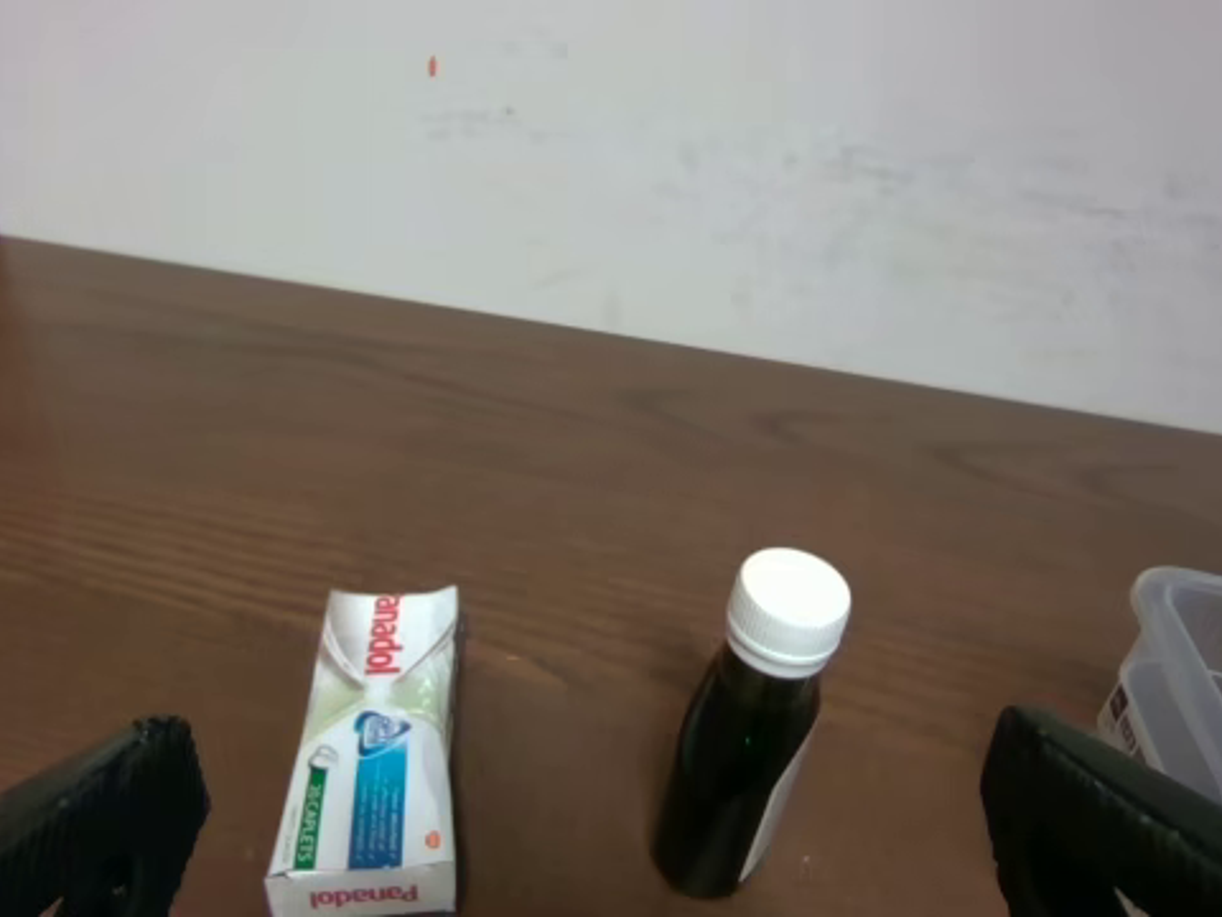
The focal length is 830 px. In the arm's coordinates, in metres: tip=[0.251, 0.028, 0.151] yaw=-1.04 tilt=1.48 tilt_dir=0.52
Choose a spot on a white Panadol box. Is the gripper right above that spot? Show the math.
White Panadol box: pixel (367, 826)
Spot straight below the gripper: below the picture
Gap right in the picture ≈ -0.040 m
Gap up in the picture ≈ 0.082 m
Picture right, in the arm's axes = (cos(yaw), sin(yaw)) = (cos(-1.04), sin(-1.04)) = (0.506, -0.862)
Picture up, in the arm's axes = (-sin(yaw), cos(yaw)) = (0.862, 0.506)
Move = gap right × picture right + gap up × picture up = -0.040 × (0.506, -0.862) + 0.082 × (0.862, 0.506) = (0.050, 0.076) m
New position = tip + move = (0.251, 0.028) + (0.050, 0.076) = (0.301, 0.104) m
Length of the move = √(0.050² + 0.076²) = 0.091 m
Lined up (within 0.02 m)? 0.091 ≥ 0.02, so no
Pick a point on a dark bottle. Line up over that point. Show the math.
Dark bottle: pixel (752, 714)
Spot straight below the gripper: below the picture
Gap right in the picture ≈ 0.059 m
Gap up in the picture ≈ 0.089 m
Picture right, in the arm's axes = (cos(yaw), sin(yaw)) = (cos(-1.04), sin(-1.04)) = (0.506, -0.862)
Picture up, in the arm's axes = (-sin(yaw), cos(yaw)) = (0.862, 0.506)
Move = gap right × picture right + gap up × picture up = 0.059 × (0.506, -0.862) + 0.089 × (0.862, 0.506) = (0.107, -0.006) m
New position = tip + move = (0.251, 0.028) + (0.107, -0.006) = (0.358, 0.022) m
Length of the move = √(0.107² + (-0.006)²) = 0.107 m
Lined up before moving (within 0.02 m)? 0.107 ≥ 0.02, so no
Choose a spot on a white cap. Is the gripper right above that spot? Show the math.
White cap: pixel (790, 594)
Spot straight below the gripper: below the picture
Gap right in the picture ≈ 0.064 m
Gap up in the picture ≈ 0.101 m
Picture right, in the arm's axes = (cos(yaw), sin(yaw)) = (cos(-1.04), sin(-1.04)) = (0.506, -0.862)
Picture up, in the arm's axes = (-sin(yaw), cos(yaw)) = (0.862, 0.506)
Move = gap right × picture right + gap up × picture up = 0.064 × (0.506, -0.862) + 0.101 × (0.862, 0.506) = (0.119, -0.004) m
New position = tip + move = (0.251, 0.028) + (0.119, -0.004) = (0.370, 0.024) m
Length of the move = √(0.119² + (-0.004)²) = 0.119 m
Lined up (within 0.02 m)? 0.119 ≥ 0.02, so no
